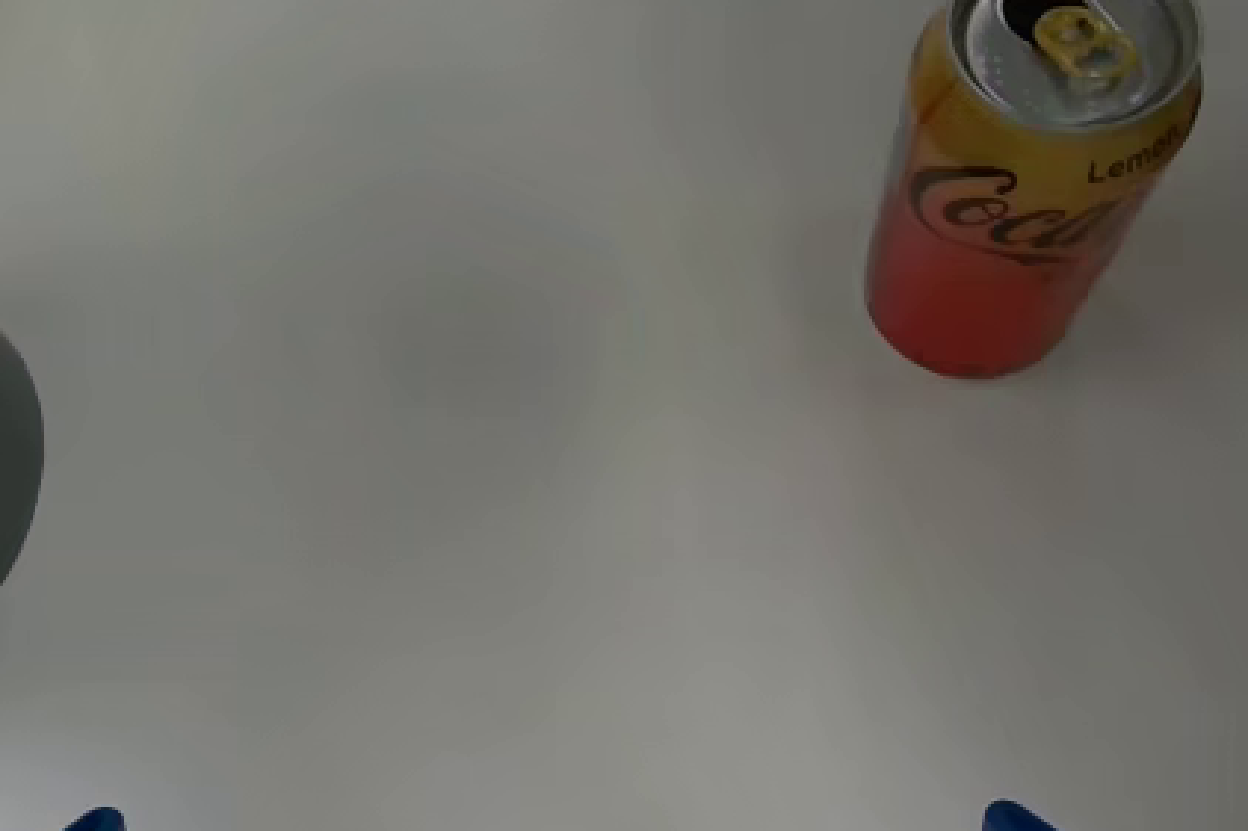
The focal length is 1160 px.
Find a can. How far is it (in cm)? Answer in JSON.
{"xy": [1036, 167], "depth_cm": 25.9}
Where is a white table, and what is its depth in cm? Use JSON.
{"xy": [539, 530], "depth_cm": 36.6}
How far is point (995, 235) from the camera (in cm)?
28.3
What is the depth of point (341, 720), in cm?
35.7
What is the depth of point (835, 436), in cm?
36.2
